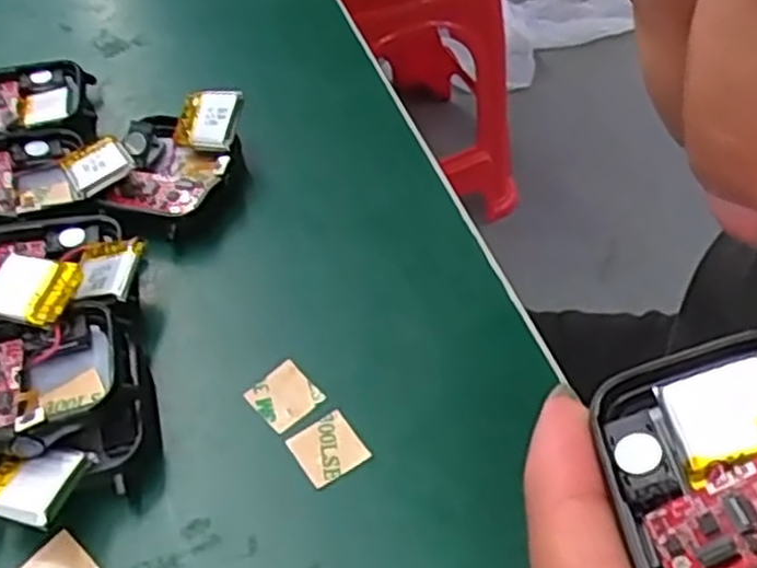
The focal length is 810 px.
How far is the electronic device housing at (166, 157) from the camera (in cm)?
25.2
